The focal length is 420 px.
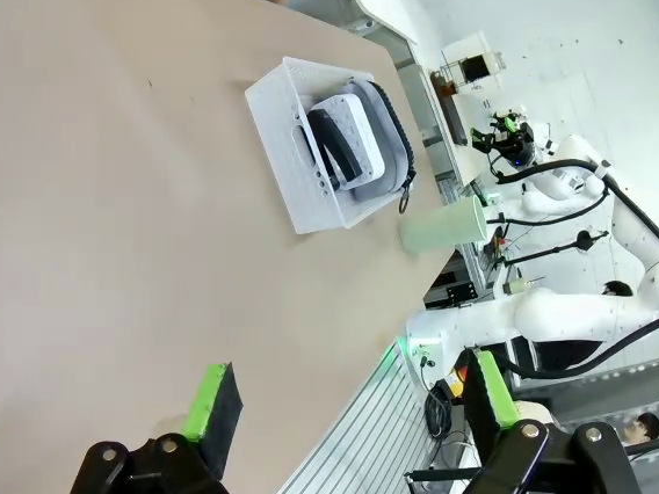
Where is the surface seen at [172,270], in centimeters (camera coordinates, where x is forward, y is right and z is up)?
(35.3, -13.8, -2.1)

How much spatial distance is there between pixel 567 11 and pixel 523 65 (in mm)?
583

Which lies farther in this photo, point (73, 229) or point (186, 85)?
point (186, 85)

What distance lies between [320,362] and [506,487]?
446 millimetres

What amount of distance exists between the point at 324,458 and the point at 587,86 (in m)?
3.02

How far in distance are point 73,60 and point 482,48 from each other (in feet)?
6.97

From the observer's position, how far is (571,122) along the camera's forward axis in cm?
260.6

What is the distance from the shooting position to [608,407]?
7.690ft

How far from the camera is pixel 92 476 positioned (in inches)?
3.22

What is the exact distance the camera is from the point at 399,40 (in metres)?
1.66

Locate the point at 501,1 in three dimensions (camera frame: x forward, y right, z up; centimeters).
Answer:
(260.3, 129.9, 182.4)

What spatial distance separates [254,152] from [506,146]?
0.71m

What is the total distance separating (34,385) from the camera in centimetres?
22.4

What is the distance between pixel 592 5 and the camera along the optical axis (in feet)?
7.58

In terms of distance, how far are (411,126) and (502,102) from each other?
7.094ft

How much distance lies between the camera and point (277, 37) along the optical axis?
1.960 feet

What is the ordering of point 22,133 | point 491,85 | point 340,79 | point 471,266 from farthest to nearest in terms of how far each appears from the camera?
point 491,85 > point 471,266 > point 340,79 > point 22,133

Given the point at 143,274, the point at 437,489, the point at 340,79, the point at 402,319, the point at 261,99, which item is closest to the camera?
the point at 143,274

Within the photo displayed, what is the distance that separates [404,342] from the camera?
1036 mm

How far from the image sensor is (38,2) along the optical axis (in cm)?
26.3

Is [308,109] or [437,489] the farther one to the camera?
[437,489]

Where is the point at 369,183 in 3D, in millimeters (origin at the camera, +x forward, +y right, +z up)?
(650, 63, 98)

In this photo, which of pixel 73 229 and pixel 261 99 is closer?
pixel 73 229
